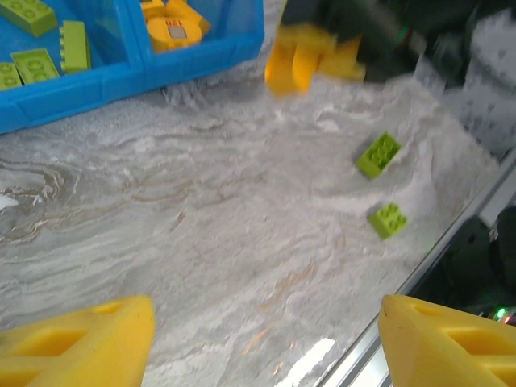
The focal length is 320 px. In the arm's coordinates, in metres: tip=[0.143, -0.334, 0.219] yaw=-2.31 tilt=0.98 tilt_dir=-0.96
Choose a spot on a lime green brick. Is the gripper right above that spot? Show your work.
Lime green brick: pixel (382, 151)
Where the gripper would land: (191, 347)
Offset right in the picture: about 0.214 m
Offset up in the picture: about 0.229 m
Picture right, in the arm's axes = (cos(yaw), sin(yaw)) = (cos(-2.31), sin(-2.31)) = (-0.674, -0.739)
Picture up, in the arm's axes = (-sin(yaw), cos(yaw)) = (0.739, -0.674)
Move = offset right * picture right + offset up * picture up = 0.214 * (-0.674, -0.739) + 0.229 * (0.739, -0.674) = (0.025, -0.312) m
New position = tip + move = (0.143, -0.334) + (0.025, -0.312) = (0.168, -0.646) m
Distance to move = sqrt(0.025^2 + (-0.312)^2) = 0.313 m
Lined up (within 0.02 m)? 0.313 >= 0.02, so no
